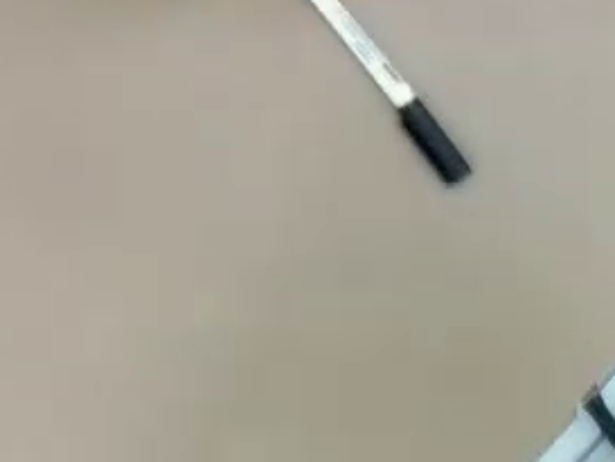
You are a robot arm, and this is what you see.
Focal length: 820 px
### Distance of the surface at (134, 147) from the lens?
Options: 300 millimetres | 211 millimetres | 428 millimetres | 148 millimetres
428 millimetres

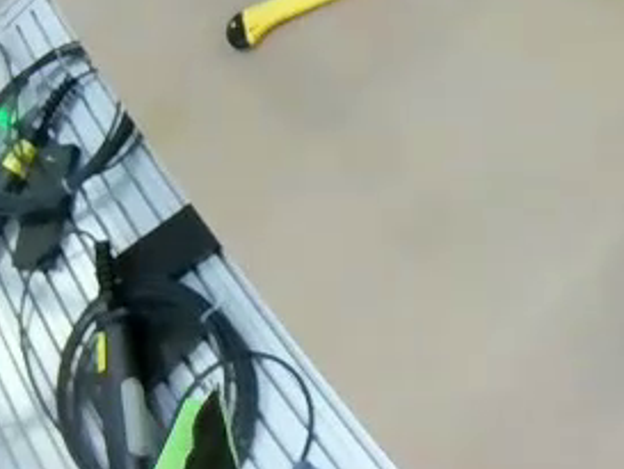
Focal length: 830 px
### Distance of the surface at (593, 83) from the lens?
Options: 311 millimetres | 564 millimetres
564 millimetres

